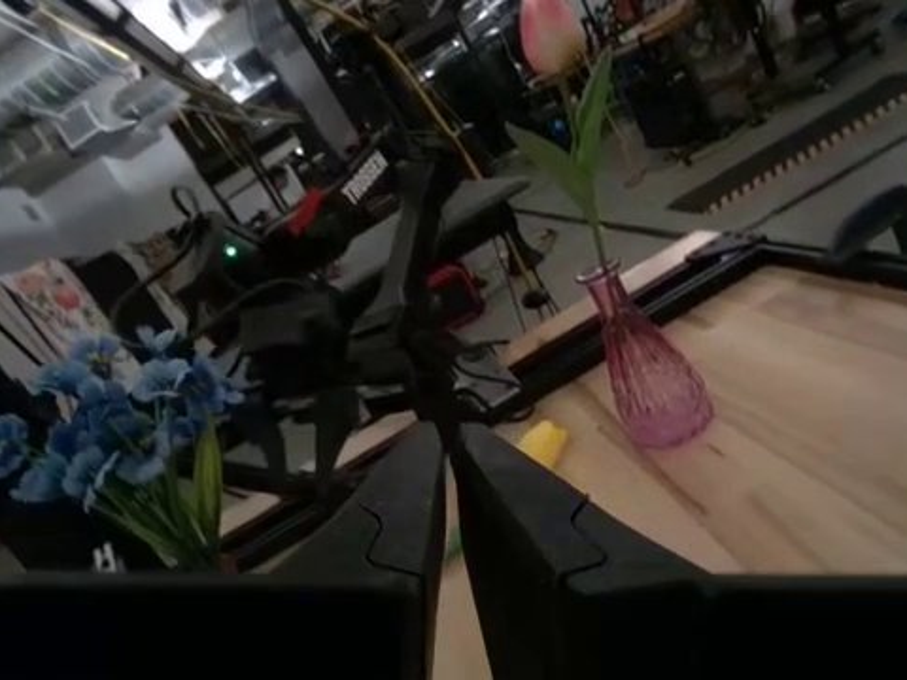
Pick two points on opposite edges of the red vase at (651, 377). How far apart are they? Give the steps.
True size ≈ 14.0 cm
Opposite edges: (605, 271), (680, 442)
Size in pixels = √((680 - 605)² + (442 - 271)²) = 187 px
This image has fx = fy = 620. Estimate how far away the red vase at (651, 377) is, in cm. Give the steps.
Depth = focal length · true size / size in pixels = 620 · 14.0 / 187 = 46.4 cm
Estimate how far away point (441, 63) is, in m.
5.295
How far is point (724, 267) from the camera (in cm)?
62.5
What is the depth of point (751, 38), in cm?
410.7
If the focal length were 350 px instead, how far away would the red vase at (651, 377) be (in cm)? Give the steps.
Depth = focal length · true size / size in pixels = 350 · 14.0 / 187 = 26.2 cm
